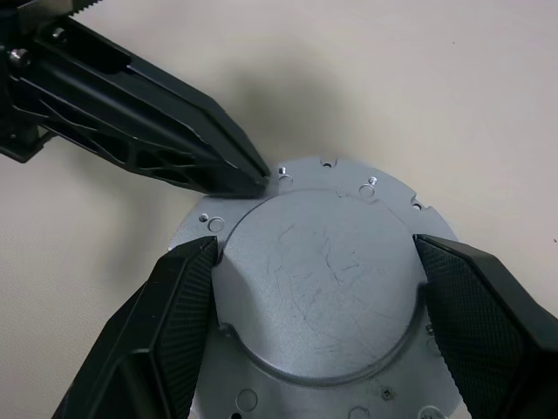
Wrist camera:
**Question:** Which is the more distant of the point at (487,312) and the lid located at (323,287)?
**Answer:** the lid located at (323,287)

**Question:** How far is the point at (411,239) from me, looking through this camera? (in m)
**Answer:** roughly 0.098 metres

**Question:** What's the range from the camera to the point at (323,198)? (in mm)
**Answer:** roughly 105 millimetres

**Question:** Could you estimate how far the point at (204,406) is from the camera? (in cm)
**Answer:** roughly 8.0 centimetres

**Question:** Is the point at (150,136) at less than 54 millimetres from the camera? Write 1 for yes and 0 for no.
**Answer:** 0

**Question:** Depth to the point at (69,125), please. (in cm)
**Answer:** roughly 9.2 centimetres

